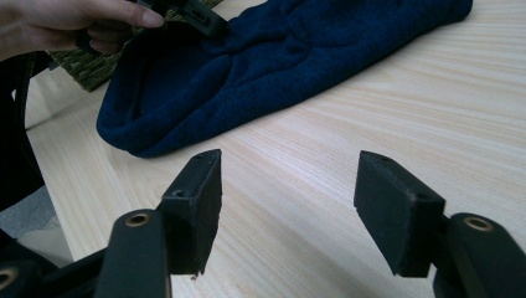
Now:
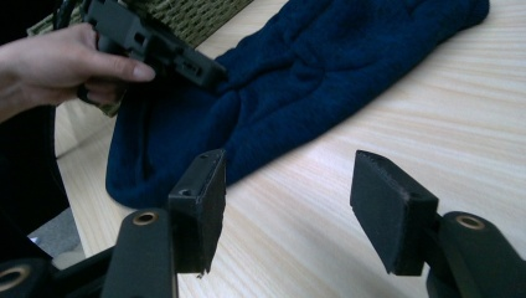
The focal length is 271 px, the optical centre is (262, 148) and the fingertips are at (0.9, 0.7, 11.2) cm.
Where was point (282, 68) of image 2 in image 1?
[275, 40]
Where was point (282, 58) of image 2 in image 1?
[277, 31]
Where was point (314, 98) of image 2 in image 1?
[297, 70]
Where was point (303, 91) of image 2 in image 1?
[289, 62]
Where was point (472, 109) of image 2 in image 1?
[447, 92]
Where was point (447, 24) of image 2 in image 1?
[427, 15]
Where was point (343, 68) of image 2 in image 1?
[327, 45]
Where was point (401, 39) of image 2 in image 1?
[384, 23]
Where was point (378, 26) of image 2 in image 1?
[368, 10]
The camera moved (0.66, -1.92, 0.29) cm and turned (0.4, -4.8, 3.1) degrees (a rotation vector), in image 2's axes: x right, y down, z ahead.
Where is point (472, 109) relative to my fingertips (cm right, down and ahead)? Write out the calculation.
Match in image 1: (447, 92)
Lens distortion: small
Without the rotation = (447, 92) rotated by (-0.4, 4.8, -3.1) degrees = (478, 79)
Disparity in y = 79 − 109 = -30 px
Pixels from centre = 79 − 148 = -69 px
Depth = (focal length × move down − pixels from centre × move ahead) / disparity = (271 × (-1.92) − (-69) × 0.29) / (-30) = (-520.32 − (-20.01)) / (-30) = -500.31 / (-30) = 16.7 cm
Right of the camera ≈ 13.1 cm
Down from the camera ≈ -2.4 cm
Offset = (right, down, depth) − fingertips = (13.1, -2.4, 16.7) − (0.9, 0.7, 11.2) = (12.2, -3.1, 5.5) cm
Would closing now pinch that exact spot? no
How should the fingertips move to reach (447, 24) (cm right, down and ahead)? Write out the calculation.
Match in image 1: (427, 15)
Lens distortion: small
Without the rotation = (427, 15) rotated by (-0.4, 4.8, -3.1) degrees = (451, 0)
Disparity in y = 0 − 24 = -24 px
Pixels from centre = 0 − 148 = -148 px
Depth = (focal length × move down − pixels from centre × move ahead) / disparity = (271 × (-1.92) − (-148) × 0.29) / (-24) = (-520.32 − (-42.92)) / (-24) = -477.4 / (-24) = 19.9 cm
Right of the camera ≈ 13.7 cm
Down from the camera ≈ -9.3 cm
Offset = (right, down, depth) − fingertips = (13.7, -9.3, 19.9) − (0.9, 0.7, 11.2) = (12.8, -10.0, 8.7) cm
Would closing now pinch that exact spot? no
